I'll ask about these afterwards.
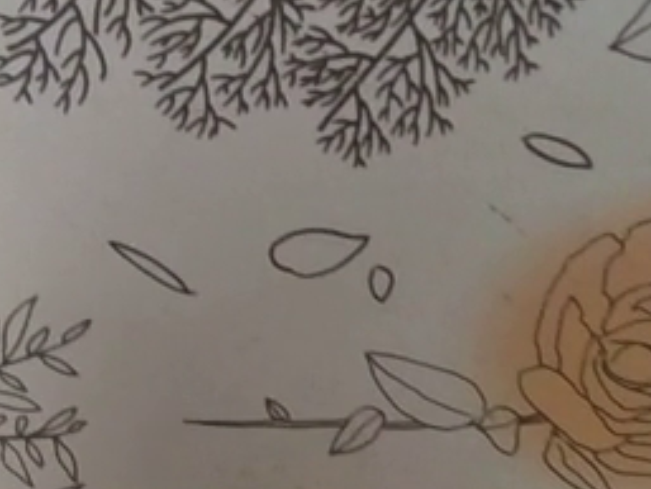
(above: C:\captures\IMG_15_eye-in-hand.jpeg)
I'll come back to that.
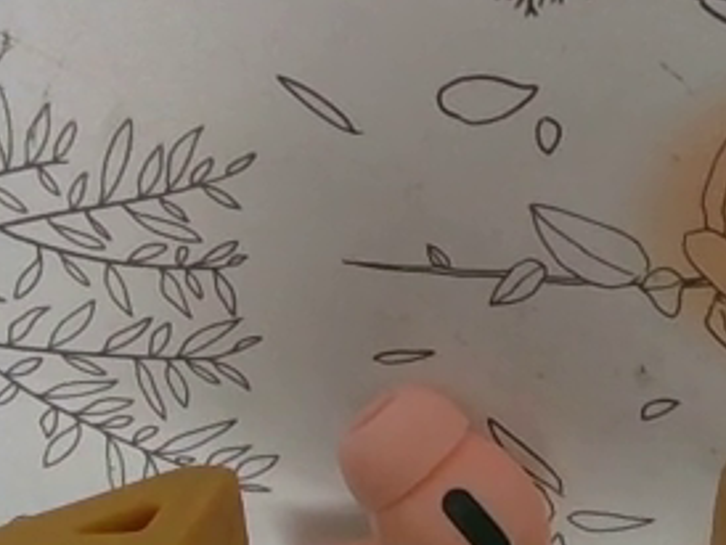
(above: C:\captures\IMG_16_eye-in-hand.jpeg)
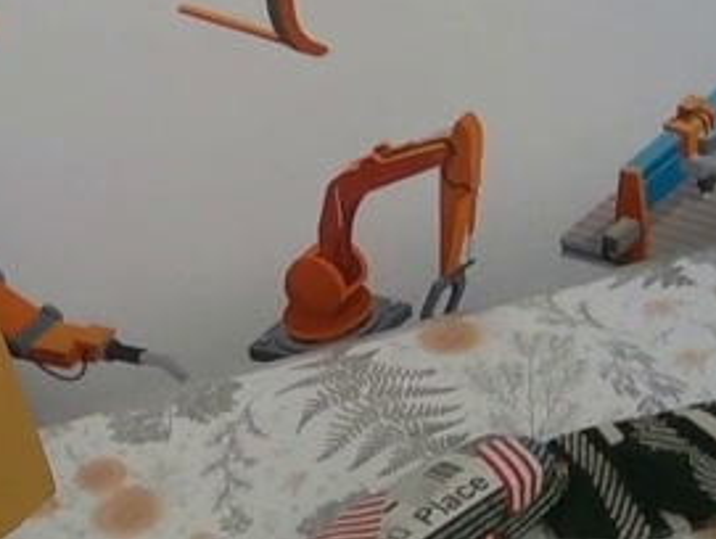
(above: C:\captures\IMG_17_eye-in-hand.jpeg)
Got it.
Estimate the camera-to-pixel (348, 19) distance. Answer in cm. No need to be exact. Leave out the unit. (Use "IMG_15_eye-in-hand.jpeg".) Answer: 8
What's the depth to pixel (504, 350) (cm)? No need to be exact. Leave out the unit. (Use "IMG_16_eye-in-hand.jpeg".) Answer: 10
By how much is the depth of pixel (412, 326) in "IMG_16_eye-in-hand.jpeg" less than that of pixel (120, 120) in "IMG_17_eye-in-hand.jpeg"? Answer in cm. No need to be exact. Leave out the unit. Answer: 56
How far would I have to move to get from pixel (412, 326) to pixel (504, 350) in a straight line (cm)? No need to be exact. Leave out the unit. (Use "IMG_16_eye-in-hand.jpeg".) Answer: 1
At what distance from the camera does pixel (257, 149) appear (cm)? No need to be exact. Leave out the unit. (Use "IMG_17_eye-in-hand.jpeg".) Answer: 70
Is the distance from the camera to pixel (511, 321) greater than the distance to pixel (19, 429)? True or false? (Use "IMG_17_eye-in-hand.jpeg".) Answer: true
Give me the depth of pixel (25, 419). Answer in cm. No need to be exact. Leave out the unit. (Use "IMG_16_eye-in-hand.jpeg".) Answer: 12
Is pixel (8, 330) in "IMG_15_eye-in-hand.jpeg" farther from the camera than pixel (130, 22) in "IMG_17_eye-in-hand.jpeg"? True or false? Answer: false
